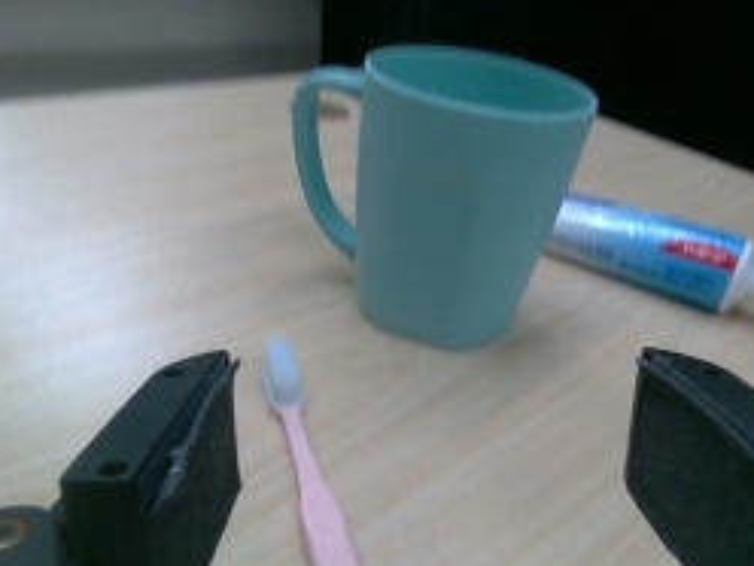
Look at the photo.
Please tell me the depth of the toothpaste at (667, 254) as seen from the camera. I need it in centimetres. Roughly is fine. 33 cm.
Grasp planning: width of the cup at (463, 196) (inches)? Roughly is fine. 4 in.
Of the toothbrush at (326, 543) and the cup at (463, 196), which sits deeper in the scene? The cup.
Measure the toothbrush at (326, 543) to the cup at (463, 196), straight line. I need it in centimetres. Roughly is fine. 13 cm.
